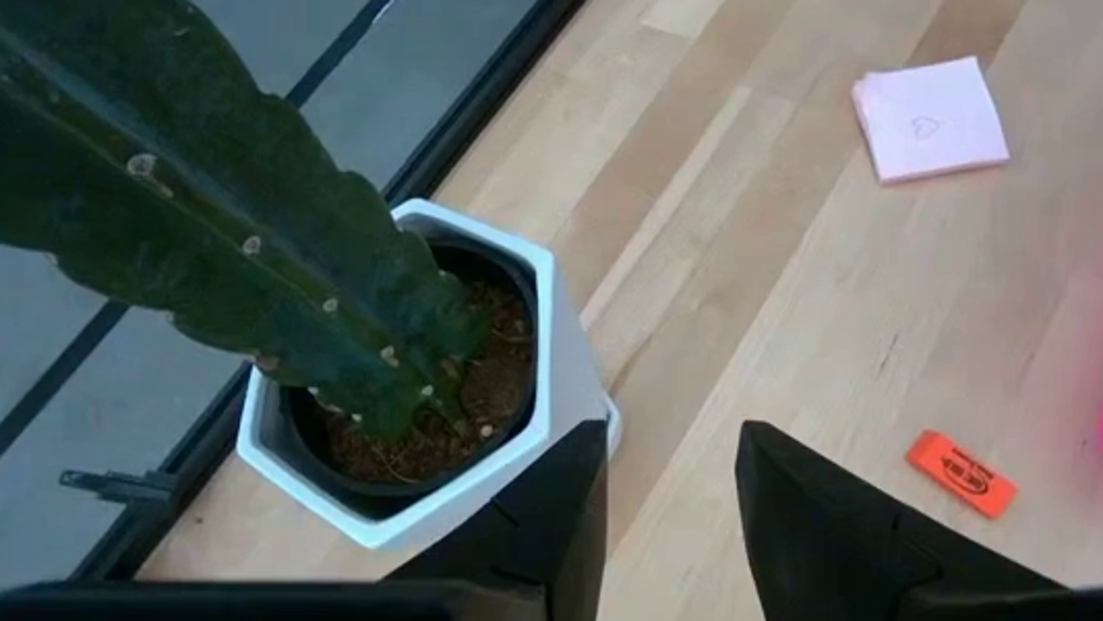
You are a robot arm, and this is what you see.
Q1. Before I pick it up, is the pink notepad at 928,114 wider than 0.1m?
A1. no

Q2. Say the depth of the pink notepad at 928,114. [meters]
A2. 0.42

